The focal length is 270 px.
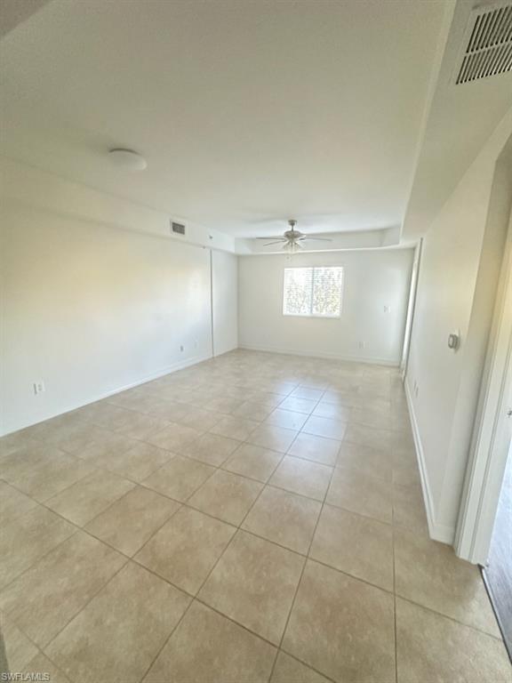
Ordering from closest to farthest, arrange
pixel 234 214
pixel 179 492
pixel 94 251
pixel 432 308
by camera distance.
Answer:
1. pixel 179 492
2. pixel 432 308
3. pixel 94 251
4. pixel 234 214

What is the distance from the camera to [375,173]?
2559 mm

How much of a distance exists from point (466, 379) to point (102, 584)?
2.22 metres

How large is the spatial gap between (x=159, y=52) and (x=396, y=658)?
9.50 feet

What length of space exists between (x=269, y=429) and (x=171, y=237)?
331 centimetres

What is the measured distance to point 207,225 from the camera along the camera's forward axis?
4.82 m

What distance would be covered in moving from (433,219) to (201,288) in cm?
391

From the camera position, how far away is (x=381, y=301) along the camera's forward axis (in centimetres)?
543

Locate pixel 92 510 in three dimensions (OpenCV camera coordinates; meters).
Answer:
(-1.13, 1.17, 1.87)

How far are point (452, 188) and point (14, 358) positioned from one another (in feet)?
14.1

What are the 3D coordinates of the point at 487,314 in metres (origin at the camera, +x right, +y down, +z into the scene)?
(1.20, -0.14, 1.40)

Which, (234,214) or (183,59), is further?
(234,214)

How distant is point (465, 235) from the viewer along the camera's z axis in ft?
5.65

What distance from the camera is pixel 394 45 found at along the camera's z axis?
1213 mm

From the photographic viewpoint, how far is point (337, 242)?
17.3 ft

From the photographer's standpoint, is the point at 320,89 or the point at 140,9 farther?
the point at 320,89

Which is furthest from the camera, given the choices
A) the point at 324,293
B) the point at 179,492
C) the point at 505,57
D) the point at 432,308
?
the point at 324,293

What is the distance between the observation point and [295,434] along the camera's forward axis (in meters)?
2.87

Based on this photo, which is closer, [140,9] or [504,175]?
[140,9]

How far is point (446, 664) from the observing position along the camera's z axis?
111 centimetres

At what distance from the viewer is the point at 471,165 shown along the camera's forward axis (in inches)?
67.9

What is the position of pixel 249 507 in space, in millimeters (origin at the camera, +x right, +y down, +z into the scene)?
(-47, 1170, 1902)

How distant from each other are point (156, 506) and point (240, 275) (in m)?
5.48
